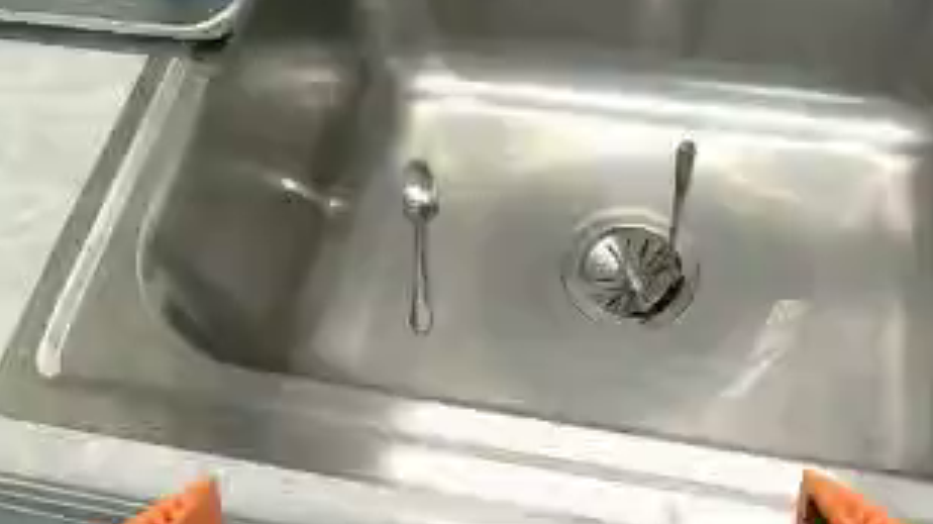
Is the drain near (x=619, y=271) less than 5 cm wide?
(A) No
(B) Yes
Answer:
A
Camera stays still; the drain near (x=619, y=271) moves. Right or left to be horizontally centred?
(A) right
(B) left
Answer:
B
